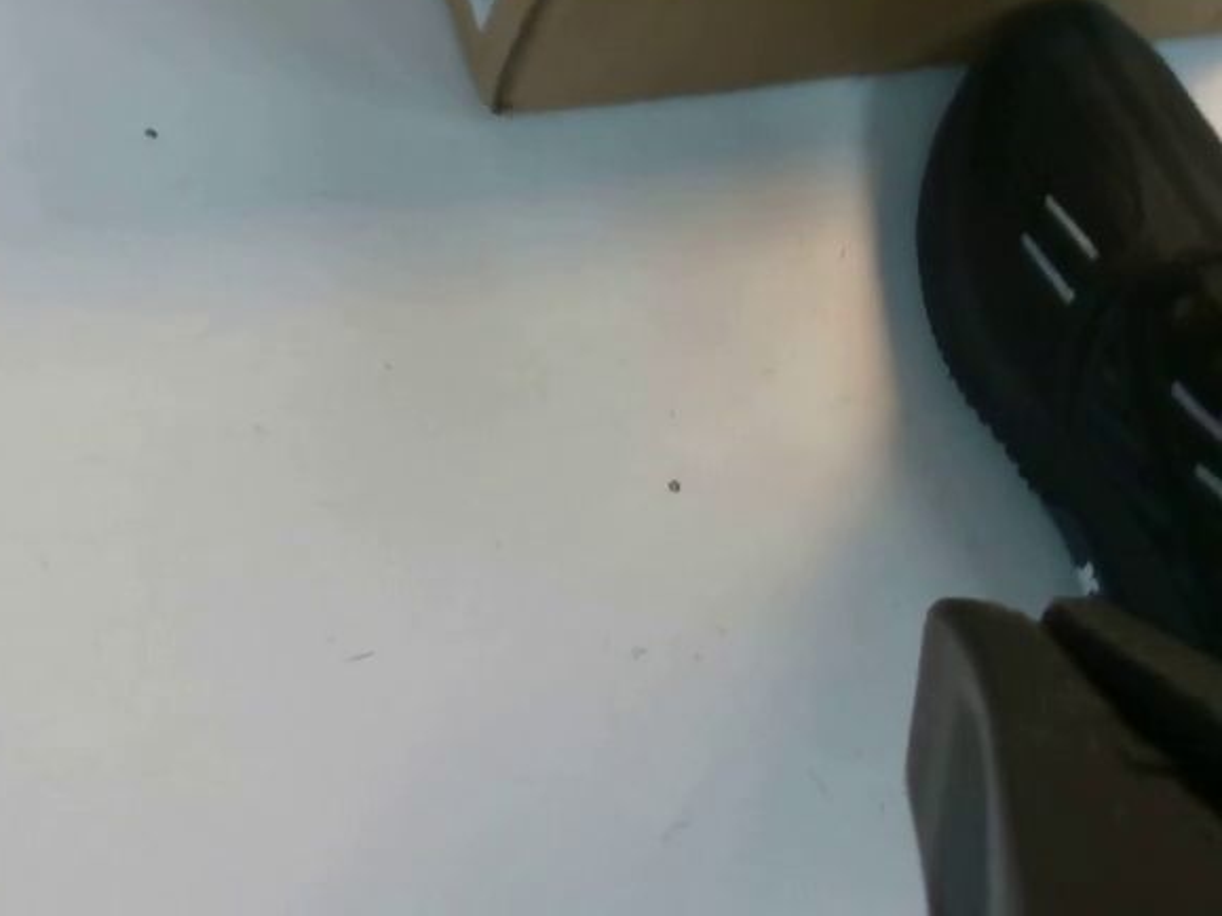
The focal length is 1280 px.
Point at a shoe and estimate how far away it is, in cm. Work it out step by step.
Pixel: (1068, 220)
Edges: (1070, 1), (1070, 549)
Span in pixels = 549 − 1 = 548 px
Actual span ≈ 16.4 cm
Depth = focal length × actual span / span in pixels = 1280 × 16.4 / 548 = 38.3 cm
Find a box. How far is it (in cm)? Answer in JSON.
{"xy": [585, 3], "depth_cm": 34.2}
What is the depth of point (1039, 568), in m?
0.373
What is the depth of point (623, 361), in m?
0.363
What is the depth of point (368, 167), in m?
0.364
